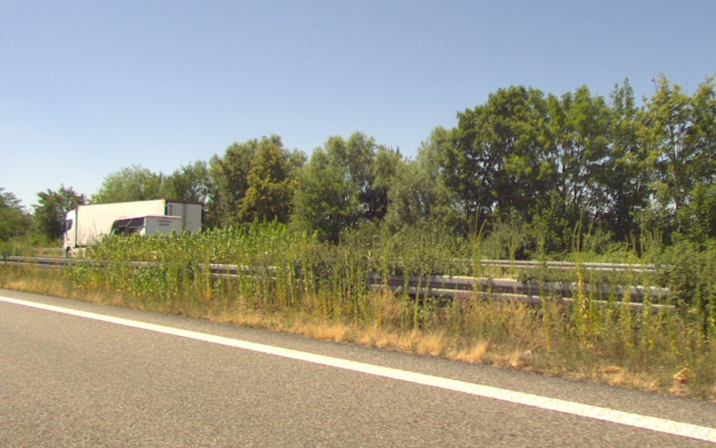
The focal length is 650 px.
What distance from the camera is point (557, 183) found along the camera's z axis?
109 feet

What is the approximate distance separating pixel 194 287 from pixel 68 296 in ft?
14.7

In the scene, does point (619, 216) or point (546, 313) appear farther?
point (619, 216)

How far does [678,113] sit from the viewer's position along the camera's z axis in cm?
3039

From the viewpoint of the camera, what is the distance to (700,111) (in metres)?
29.4

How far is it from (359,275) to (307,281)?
1.45 m

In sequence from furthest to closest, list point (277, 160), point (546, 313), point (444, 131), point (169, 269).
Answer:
point (277, 160) → point (444, 131) → point (169, 269) → point (546, 313)

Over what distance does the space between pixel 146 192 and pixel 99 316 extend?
59502mm

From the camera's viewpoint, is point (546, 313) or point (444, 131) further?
point (444, 131)

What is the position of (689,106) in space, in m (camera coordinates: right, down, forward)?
(15.50, -5.35, 28.81)

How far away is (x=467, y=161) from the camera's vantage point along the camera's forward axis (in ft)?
121

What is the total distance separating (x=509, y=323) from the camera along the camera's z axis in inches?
324

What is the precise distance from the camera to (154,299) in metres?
14.1

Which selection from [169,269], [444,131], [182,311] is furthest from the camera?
[444,131]

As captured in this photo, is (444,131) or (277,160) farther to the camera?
(277,160)

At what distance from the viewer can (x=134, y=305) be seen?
45.8ft

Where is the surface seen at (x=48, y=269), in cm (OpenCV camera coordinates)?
(-937, 136, 2085)

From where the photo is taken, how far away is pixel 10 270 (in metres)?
23.7

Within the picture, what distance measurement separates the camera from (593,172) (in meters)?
32.2

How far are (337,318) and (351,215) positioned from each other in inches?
1309

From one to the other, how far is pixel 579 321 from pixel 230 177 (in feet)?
161

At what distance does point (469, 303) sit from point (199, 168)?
2115 inches

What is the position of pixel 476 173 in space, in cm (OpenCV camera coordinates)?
(708, -292, 3802)
